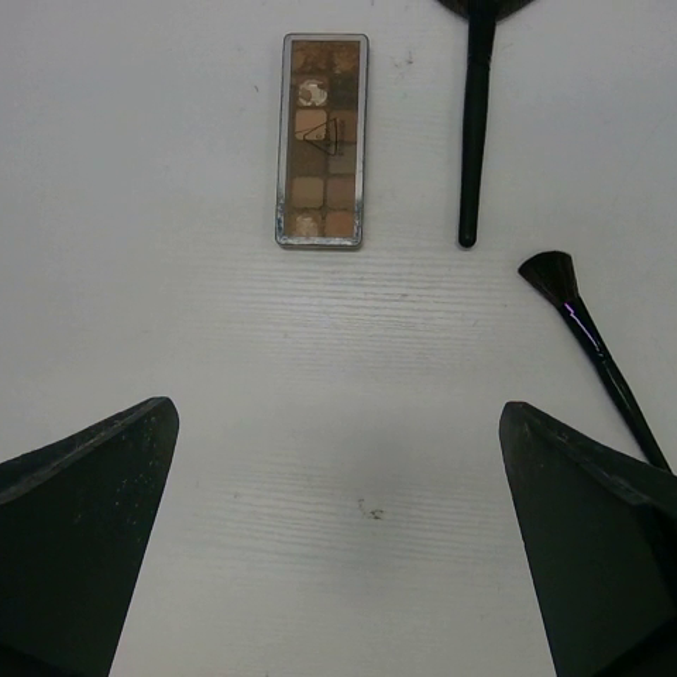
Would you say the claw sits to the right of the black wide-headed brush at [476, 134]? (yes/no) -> no
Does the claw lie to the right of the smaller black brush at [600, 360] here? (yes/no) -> no
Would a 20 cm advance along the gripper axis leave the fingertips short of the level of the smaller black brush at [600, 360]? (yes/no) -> no
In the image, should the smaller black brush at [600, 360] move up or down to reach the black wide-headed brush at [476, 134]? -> up
